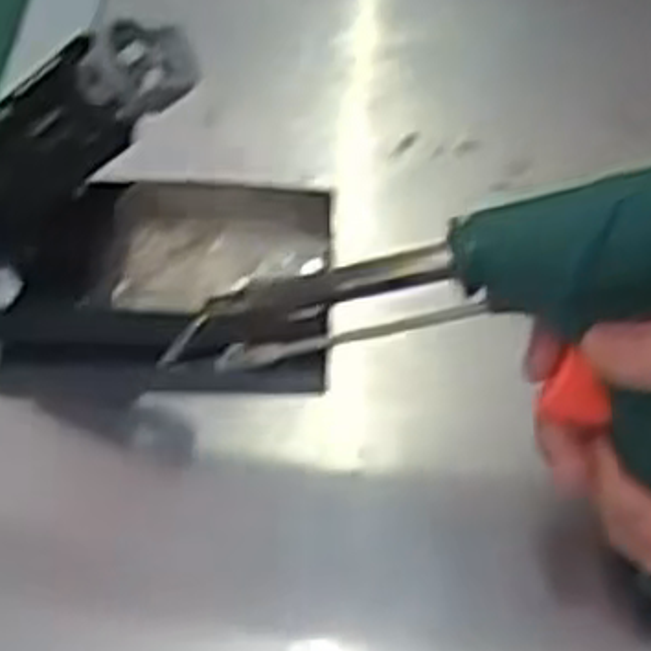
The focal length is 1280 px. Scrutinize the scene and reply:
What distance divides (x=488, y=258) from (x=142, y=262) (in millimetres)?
181

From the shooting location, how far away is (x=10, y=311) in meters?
0.518

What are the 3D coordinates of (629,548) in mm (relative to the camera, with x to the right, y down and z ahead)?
(102, 75, 434)

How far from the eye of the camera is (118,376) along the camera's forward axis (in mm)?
536

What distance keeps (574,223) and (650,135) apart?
9.79 inches

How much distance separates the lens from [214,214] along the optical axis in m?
0.558

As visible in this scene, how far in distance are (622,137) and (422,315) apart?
249 mm

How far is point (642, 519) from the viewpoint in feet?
1.392

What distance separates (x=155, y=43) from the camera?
46.4cm

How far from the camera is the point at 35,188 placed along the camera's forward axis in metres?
0.497

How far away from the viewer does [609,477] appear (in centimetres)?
42.9

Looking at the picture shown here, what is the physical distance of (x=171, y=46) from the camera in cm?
47.0

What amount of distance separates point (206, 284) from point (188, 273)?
0.014m

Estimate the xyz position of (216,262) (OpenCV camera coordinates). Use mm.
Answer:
(-47, -27, 546)

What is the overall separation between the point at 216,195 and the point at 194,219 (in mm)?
14

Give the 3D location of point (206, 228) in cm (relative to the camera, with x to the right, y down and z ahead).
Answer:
(-5.2, -4.2, 55.5)

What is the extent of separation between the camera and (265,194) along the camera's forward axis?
1.822 ft
